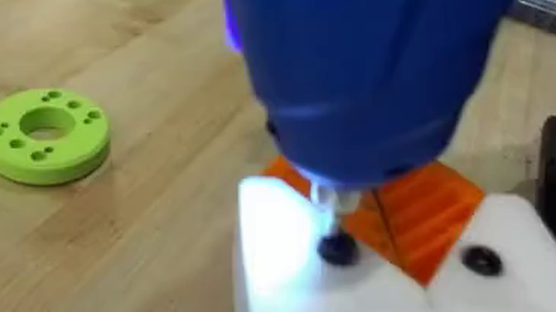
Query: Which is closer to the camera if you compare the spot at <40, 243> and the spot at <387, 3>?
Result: The spot at <387, 3>.
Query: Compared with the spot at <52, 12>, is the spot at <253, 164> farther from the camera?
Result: Nope.
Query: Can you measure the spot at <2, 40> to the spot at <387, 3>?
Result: Approximately 46.6 cm.
